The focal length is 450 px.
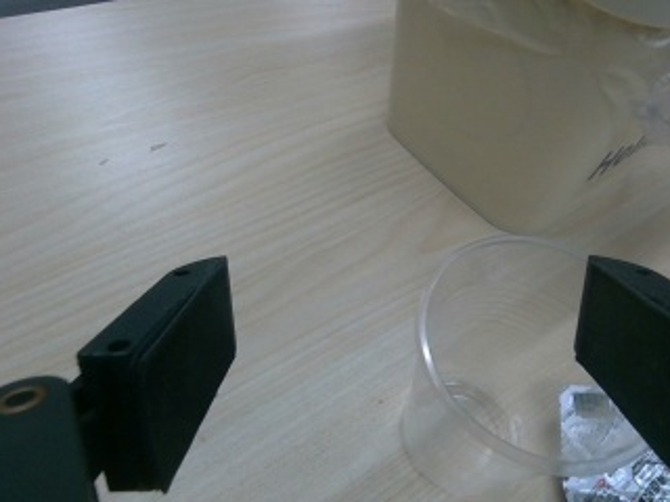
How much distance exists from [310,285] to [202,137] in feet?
0.446

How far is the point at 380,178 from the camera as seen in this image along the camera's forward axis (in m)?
0.287

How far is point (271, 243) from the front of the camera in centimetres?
25.2

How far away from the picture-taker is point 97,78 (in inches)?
13.21

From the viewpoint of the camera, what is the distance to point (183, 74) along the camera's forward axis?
345mm

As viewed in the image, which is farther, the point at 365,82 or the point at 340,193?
the point at 365,82

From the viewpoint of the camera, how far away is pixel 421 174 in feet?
0.957

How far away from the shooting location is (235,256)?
246 mm

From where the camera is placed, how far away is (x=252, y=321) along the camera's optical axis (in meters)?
0.223

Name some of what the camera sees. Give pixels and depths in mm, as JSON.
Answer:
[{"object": "cup", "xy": [505, 354], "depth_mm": 216}, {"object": "bin", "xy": [537, 116], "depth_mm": 205}]

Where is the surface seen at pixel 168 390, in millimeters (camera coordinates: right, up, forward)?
(-26, -22, 73)

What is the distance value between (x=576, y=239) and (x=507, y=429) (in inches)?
5.16

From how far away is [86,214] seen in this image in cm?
25.8

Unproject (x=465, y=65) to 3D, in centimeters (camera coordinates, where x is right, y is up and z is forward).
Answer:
(6.7, 9.4, 22.5)

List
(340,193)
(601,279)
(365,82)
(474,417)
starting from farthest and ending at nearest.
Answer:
1. (365,82)
2. (340,193)
3. (474,417)
4. (601,279)

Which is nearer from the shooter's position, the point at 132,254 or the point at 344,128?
the point at 132,254

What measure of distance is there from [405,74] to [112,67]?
0.726ft

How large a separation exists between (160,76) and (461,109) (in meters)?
0.226
